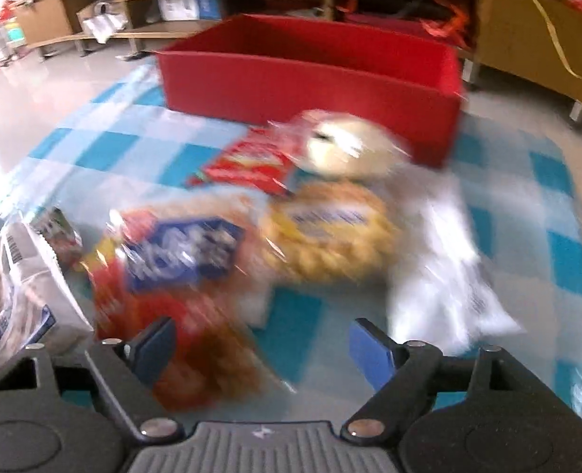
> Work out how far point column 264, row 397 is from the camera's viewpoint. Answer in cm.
17.5 centimetres.
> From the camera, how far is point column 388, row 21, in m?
0.742 metres.
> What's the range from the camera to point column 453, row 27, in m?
0.673 metres.
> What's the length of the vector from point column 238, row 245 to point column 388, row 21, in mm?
825 millimetres.
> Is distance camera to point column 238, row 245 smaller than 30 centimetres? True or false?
True.
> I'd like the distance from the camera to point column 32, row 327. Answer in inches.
4.7 inches.
